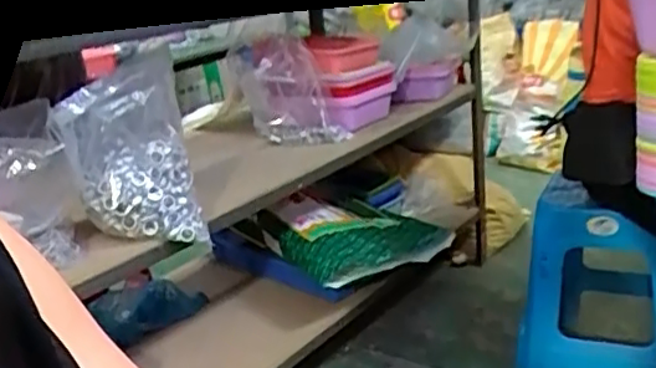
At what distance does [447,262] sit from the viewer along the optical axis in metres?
2.16

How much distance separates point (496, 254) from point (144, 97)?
1.37 meters

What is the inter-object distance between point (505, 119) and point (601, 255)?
1.15 m

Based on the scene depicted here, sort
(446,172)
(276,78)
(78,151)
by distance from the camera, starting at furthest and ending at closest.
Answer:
1. (446,172)
2. (276,78)
3. (78,151)

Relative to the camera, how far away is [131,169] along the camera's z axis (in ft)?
3.64

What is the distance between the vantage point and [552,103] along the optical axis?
7.224ft

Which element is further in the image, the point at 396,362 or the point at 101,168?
the point at 396,362

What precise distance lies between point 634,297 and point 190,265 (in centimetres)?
114.9

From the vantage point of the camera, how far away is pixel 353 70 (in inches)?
61.51

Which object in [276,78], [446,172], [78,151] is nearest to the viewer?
[78,151]

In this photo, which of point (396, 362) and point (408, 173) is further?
point (408, 173)

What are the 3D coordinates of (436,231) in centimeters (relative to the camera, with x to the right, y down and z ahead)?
(25.4, 11.2, 161.6)

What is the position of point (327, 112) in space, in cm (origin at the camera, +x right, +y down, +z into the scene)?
(-0.1, -15.5, 149.3)

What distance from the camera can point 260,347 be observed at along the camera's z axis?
1527 mm

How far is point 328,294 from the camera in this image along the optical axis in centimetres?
160.6

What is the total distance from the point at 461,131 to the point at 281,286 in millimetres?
649

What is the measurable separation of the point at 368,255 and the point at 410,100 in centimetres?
39.5

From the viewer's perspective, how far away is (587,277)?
176.5 centimetres

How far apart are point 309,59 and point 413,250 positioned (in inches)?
19.58

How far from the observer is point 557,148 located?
2.46 meters

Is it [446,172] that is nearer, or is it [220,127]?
[220,127]

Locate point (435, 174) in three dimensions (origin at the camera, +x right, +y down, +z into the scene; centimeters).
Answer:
(30.9, -2.7, 198.7)

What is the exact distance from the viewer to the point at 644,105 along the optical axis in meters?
0.56
